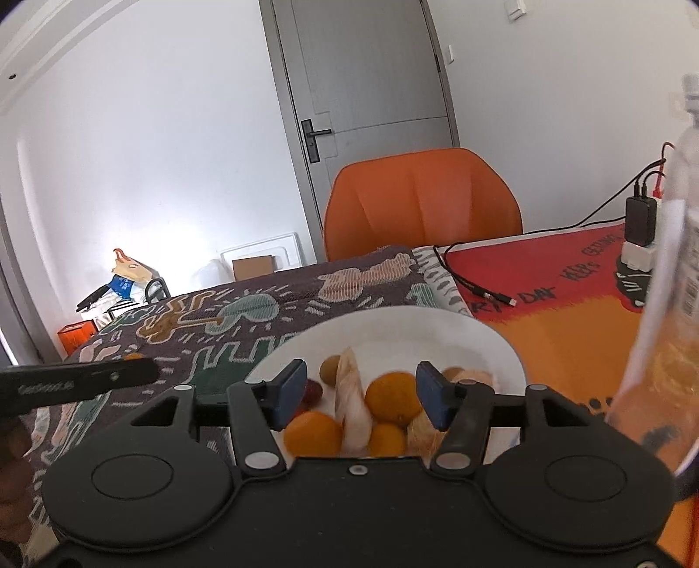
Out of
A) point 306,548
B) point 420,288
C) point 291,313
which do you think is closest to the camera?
point 306,548

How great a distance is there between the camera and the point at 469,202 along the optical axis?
75.6cm

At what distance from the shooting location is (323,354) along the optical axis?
28.4 centimetres

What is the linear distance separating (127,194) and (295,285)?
1842 millimetres

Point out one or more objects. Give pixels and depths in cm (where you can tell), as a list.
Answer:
- charger (640, 219)
- white bowl (393, 332): 28.9 cm

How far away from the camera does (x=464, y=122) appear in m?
1.43

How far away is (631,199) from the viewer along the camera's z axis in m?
0.33

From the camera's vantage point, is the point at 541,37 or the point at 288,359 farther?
the point at 541,37

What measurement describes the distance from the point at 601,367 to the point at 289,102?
5.638 feet

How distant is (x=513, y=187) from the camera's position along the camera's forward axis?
3.795ft

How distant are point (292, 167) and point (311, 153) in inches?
4.95

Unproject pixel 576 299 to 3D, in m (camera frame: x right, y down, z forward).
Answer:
(0.259, 0.012, 0.325)

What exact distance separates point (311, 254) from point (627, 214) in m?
1.60

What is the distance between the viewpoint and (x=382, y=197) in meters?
0.78

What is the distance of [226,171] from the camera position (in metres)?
1.60

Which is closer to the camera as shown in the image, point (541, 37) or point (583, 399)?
point (583, 399)

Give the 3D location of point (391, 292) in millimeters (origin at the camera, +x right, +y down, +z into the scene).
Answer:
(41, 5, 411)

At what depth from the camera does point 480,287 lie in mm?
376
